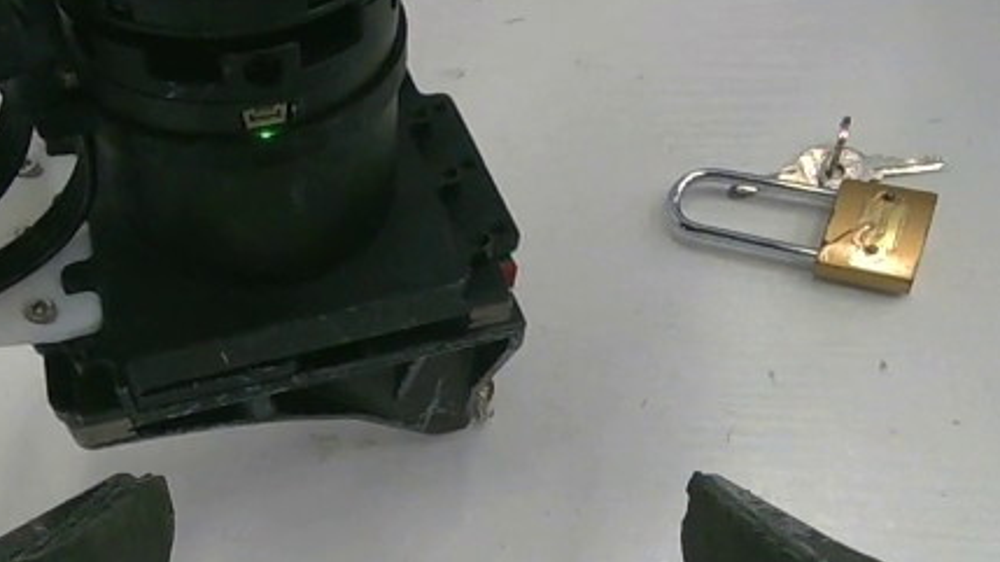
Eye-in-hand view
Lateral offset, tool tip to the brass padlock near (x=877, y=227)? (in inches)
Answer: Right: 5.0 in
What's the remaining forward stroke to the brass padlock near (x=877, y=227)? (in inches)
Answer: Approximately 4.7 in
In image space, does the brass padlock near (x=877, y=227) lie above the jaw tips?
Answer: Yes
